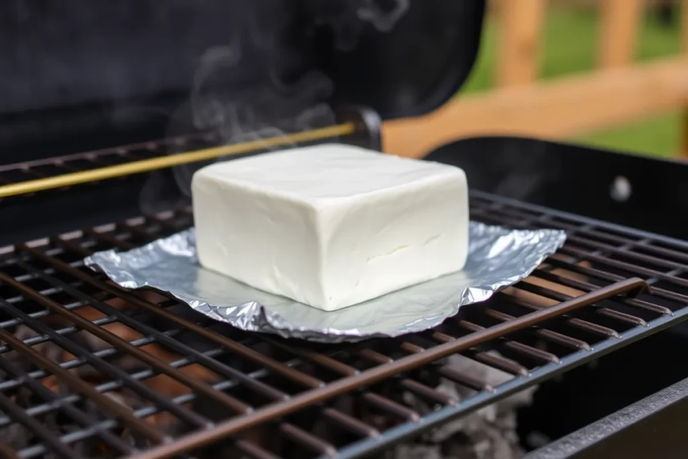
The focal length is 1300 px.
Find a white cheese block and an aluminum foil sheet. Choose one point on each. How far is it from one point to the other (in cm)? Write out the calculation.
White cheese block: pixel (330, 222), depth ≈ 55.1 cm
Aluminum foil sheet: pixel (338, 324), depth ≈ 53.4 cm
Gap in the image plane ≈ 4.2 cm
Depth gap = 55.1 − 53.4 = 1.7 cm
Straight-line distance = √(gap in the image plane² + depth gap²) = √(4.2² + 1.7²) = 4.5 cm
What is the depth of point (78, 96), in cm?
65.8
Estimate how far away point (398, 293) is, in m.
0.58
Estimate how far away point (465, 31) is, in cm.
70.1
